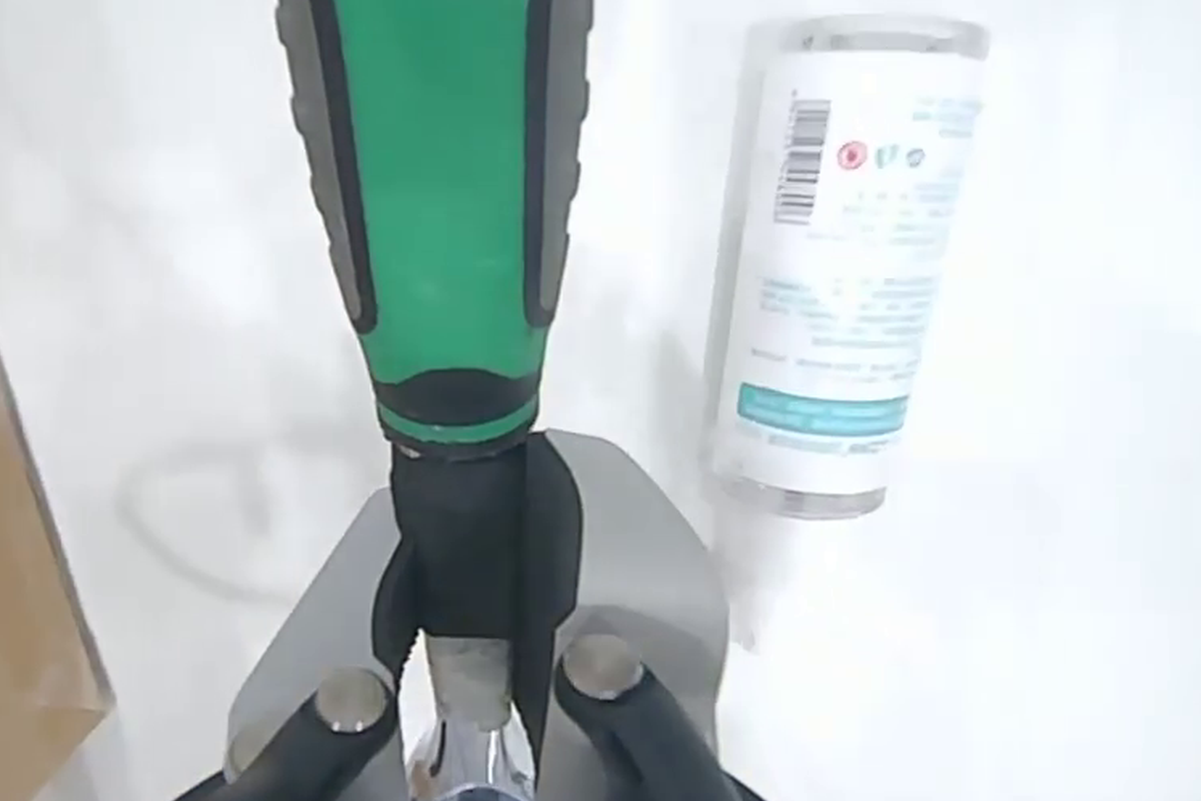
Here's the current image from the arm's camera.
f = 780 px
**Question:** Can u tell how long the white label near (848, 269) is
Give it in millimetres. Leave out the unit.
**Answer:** 85

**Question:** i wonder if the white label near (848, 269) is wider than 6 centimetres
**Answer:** no

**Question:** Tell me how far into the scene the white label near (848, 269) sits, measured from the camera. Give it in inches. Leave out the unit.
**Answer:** 5.7

